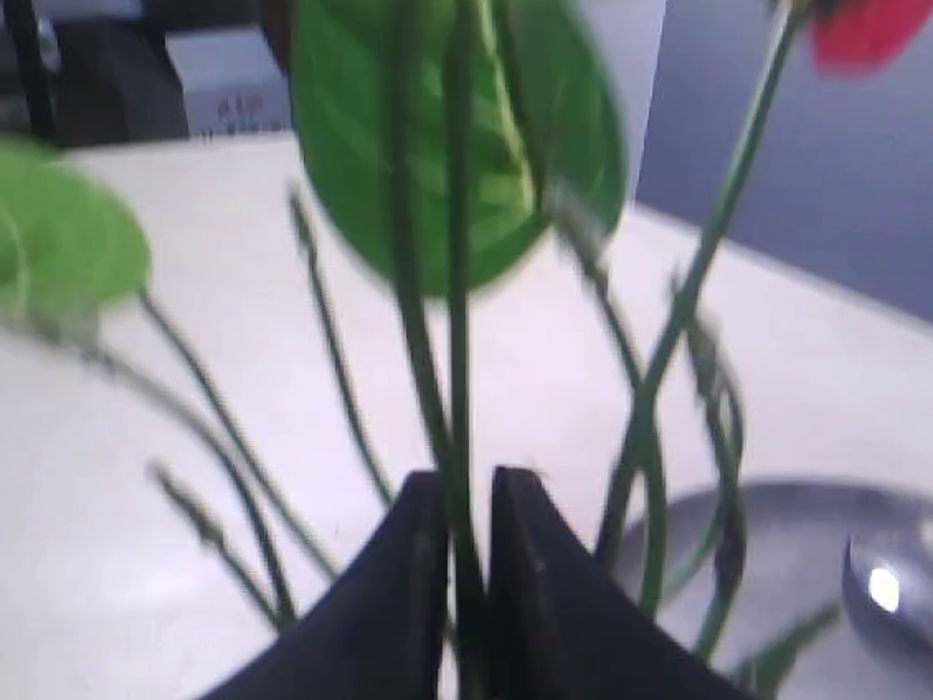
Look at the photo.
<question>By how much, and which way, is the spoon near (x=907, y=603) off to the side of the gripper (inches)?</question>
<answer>right 6.5 in</answer>
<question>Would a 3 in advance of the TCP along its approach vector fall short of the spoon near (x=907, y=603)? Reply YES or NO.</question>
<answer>YES</answer>
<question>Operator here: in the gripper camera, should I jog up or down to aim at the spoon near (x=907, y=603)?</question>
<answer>down</answer>
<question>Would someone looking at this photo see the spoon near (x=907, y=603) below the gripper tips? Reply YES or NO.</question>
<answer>YES</answer>
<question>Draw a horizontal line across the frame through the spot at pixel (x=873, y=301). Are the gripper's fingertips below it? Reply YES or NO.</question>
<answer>YES</answer>
